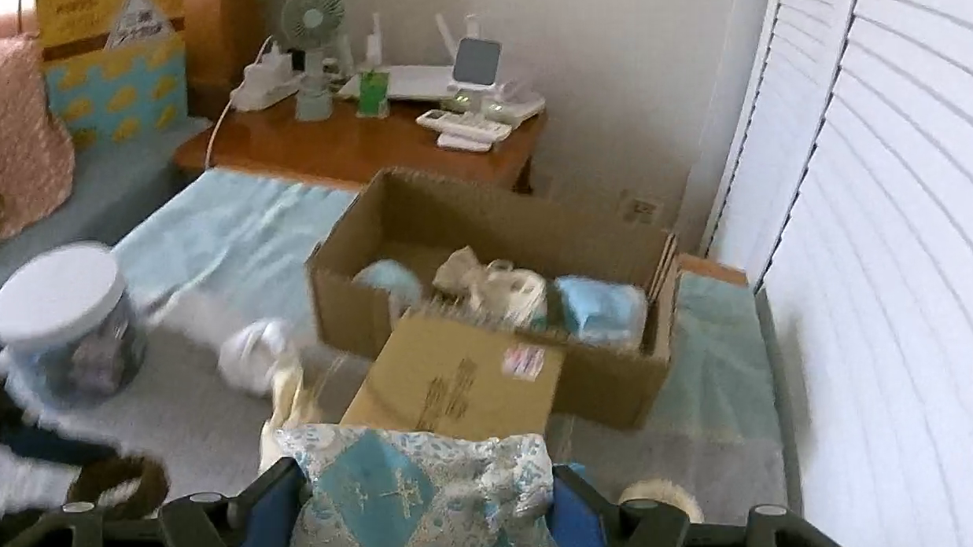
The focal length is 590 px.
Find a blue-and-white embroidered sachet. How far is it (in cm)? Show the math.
Position in the image: (400, 510)
Edge pixels: (306, 502), (544, 514)
Apparent span = √((544 - 306)² + (514 - 502)²) = 238 px
True span ≈ 5.3 cm
Depth = focal length × true span / apparent span = 590 × 5.3 / 238 = 13.1 cm
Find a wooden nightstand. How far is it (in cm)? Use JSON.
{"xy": [339, 152], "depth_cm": 75.9}
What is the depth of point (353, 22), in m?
0.96
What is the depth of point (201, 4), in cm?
79.6
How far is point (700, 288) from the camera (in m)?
0.46
